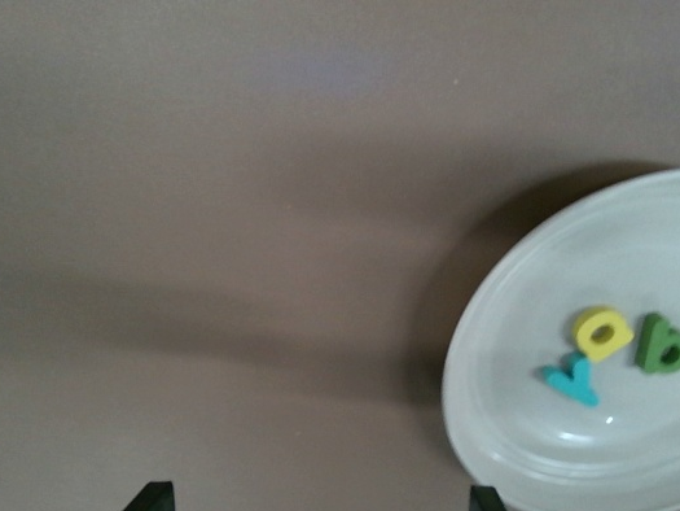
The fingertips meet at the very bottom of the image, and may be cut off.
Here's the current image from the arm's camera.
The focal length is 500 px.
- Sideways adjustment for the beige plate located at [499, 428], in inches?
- right by 3.5 in
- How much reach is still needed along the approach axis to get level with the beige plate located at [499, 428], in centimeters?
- 10.8 cm
